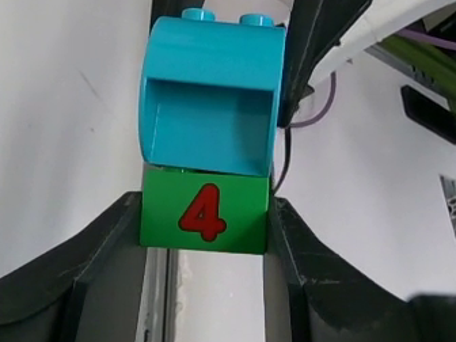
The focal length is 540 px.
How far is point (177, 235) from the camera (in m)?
0.133
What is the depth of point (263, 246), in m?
0.130
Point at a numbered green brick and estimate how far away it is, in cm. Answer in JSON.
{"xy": [204, 208], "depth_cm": 13.2}
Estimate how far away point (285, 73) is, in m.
0.152
